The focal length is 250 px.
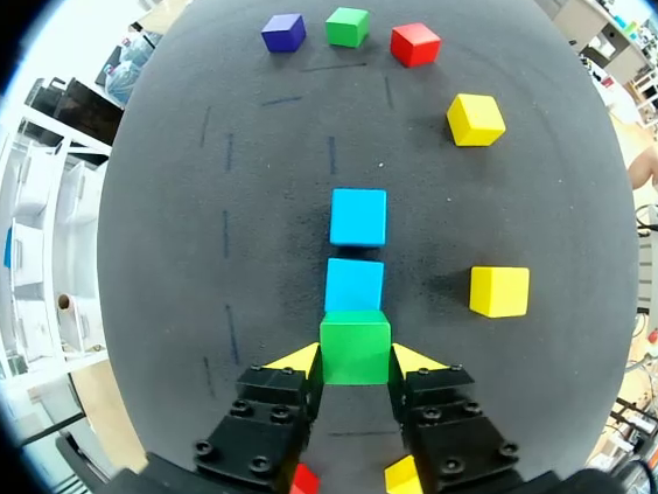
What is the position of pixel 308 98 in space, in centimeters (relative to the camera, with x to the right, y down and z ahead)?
(-1.9, -12.0, 17.3)

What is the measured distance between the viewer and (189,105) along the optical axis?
193 mm

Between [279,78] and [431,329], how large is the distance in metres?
0.238

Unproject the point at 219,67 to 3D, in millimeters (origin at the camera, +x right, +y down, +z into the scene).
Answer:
(-124, -192, 193)

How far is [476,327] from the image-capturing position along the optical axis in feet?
0.471

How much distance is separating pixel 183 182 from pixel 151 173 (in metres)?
0.057

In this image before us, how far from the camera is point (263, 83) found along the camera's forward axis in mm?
181

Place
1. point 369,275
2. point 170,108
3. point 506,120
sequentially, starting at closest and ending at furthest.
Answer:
point 369,275 < point 506,120 < point 170,108

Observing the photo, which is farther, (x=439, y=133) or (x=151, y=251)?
(x=151, y=251)

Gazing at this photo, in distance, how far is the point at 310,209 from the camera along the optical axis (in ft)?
0.544

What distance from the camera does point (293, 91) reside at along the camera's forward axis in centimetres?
17.6

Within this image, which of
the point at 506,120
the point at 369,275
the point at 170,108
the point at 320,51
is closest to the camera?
the point at 369,275

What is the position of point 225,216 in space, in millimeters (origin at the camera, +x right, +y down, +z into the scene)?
(-79, -23, 175)

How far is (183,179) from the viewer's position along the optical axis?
185mm

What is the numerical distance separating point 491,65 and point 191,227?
1.043ft

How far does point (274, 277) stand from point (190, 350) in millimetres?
107

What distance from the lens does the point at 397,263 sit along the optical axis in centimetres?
15.5

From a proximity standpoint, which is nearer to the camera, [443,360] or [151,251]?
[443,360]

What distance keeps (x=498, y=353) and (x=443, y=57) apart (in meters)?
0.262

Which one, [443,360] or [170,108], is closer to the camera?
[443,360]

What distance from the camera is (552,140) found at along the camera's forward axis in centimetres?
14.1

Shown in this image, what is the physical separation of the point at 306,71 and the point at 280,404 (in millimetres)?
232

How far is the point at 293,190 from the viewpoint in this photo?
168mm
